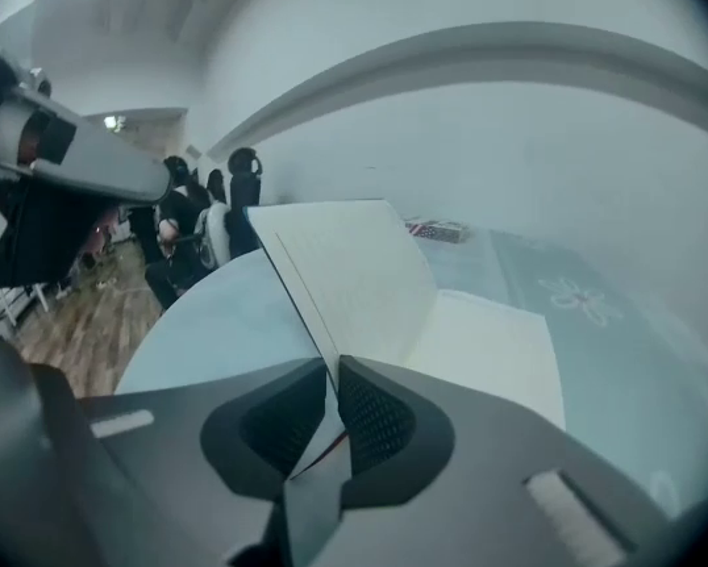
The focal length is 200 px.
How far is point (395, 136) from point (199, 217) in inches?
46.63

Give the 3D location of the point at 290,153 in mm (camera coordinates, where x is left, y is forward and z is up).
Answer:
(440, 1187, 920)

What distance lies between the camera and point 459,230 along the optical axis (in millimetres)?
501

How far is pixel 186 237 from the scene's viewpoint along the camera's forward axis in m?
0.873

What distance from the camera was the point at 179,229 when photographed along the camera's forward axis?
0.890m

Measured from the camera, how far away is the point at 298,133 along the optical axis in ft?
3.542

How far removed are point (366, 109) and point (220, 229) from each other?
1.045 metres

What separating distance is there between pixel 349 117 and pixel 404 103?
0.315 metres

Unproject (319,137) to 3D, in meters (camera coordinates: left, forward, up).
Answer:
(0.196, 1.000, 0.875)

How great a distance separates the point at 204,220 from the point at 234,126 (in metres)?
1.034

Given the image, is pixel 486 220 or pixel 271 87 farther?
pixel 271 87

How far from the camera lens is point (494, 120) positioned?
0.522 m

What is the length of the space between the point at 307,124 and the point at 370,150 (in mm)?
529

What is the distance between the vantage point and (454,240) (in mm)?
512

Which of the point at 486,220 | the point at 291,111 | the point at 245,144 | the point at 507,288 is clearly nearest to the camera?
the point at 507,288

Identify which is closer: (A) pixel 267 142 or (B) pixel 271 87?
(B) pixel 271 87

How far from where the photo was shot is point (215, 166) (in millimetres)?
1951

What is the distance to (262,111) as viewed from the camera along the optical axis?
1.016 meters

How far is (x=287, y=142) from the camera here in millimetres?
1163

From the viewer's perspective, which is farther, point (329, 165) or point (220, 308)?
point (329, 165)

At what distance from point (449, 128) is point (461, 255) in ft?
1.994

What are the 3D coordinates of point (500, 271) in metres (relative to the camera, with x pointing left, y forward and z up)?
(-0.281, 0.341, 0.018)

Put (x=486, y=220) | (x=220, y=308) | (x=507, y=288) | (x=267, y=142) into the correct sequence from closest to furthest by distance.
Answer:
(x=220, y=308)
(x=507, y=288)
(x=486, y=220)
(x=267, y=142)
